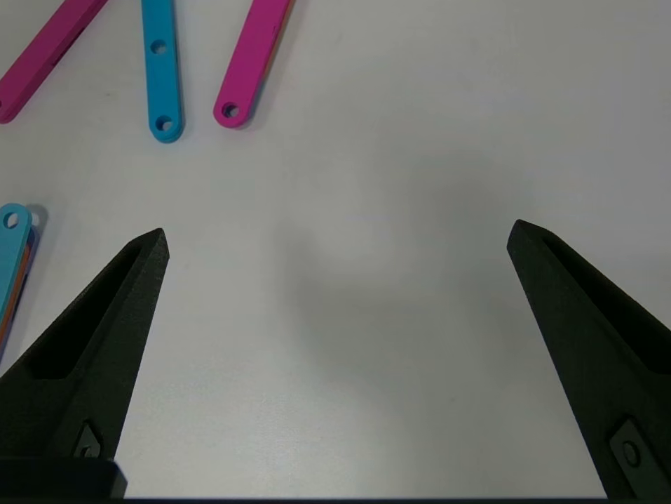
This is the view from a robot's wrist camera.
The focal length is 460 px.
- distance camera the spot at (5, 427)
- 7 centimetres
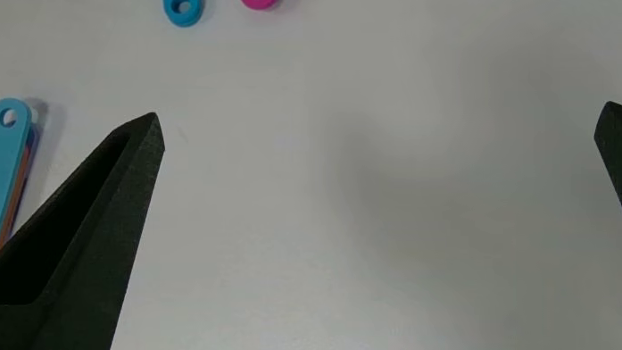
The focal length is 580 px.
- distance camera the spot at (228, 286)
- 27 centimetres
